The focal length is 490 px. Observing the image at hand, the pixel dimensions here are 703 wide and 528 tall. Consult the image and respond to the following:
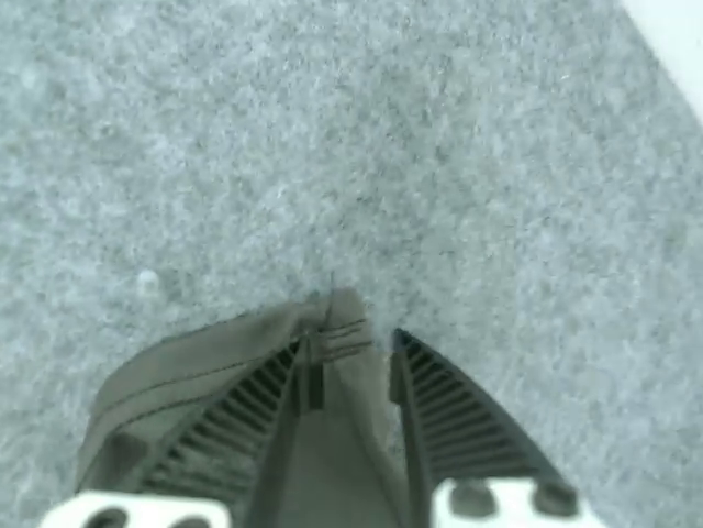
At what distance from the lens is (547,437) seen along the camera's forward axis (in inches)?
7.83

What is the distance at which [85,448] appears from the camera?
4.92 inches

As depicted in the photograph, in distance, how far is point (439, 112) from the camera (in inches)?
6.70

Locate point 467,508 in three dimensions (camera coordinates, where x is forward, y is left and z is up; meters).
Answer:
(0.074, -0.017, -0.036)

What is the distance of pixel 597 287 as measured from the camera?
0.206 metres

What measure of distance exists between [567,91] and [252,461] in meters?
0.180

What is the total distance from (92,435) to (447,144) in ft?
0.452

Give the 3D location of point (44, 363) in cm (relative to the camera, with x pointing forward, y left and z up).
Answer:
(12.5, 7.7, -2.5)

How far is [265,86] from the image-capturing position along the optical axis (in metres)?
0.145

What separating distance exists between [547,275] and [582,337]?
33mm

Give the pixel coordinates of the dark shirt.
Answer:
(176,380)

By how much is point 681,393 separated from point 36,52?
282 mm

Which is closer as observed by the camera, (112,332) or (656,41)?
(112,332)

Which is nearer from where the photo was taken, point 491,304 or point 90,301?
point 90,301

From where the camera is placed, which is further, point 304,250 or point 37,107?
point 304,250

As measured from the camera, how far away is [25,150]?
0.121m

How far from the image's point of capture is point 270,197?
14.7 cm

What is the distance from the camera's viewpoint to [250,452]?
88mm
